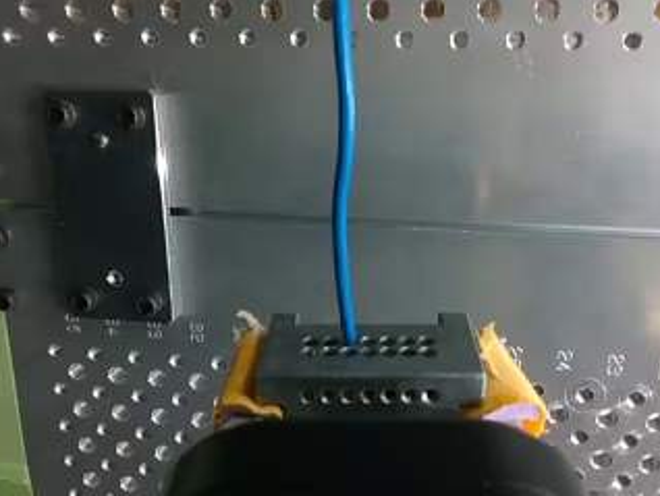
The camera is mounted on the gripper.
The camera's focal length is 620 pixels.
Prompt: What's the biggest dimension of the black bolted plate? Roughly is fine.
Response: 10 centimeters

